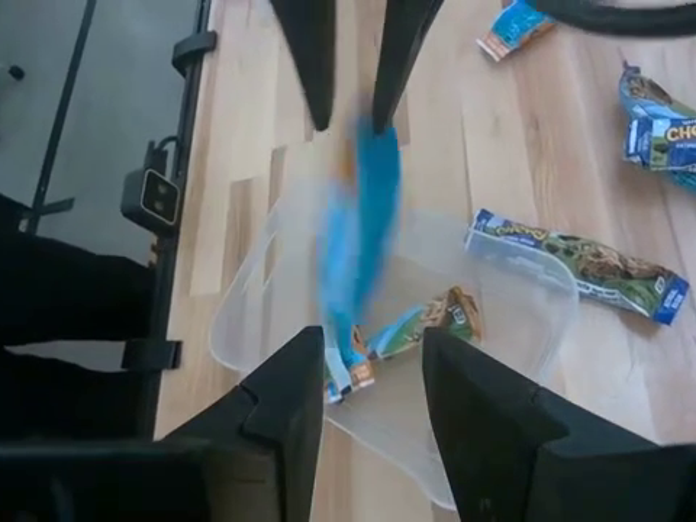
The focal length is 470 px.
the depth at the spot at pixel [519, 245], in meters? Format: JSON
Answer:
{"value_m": 0.315}
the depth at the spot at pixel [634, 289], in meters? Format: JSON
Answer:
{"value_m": 0.286}
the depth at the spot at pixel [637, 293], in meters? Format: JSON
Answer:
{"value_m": 0.284}
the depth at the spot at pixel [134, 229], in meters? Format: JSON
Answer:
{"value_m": 1.697}
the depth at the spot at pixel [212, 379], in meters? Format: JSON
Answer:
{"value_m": 0.388}
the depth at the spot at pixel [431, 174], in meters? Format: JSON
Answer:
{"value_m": 0.383}
